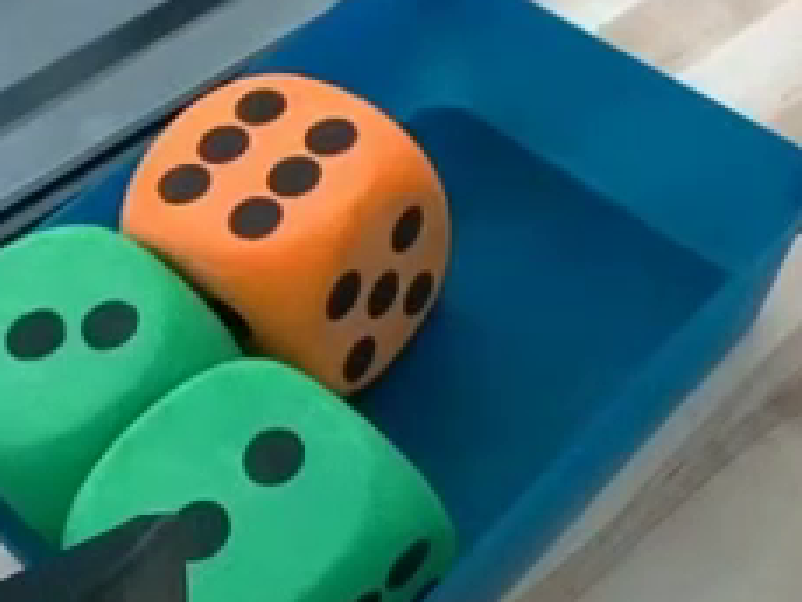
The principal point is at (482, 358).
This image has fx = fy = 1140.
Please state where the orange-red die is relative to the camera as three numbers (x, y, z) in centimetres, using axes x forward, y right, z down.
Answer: (33.7, -5.7, -3.9)
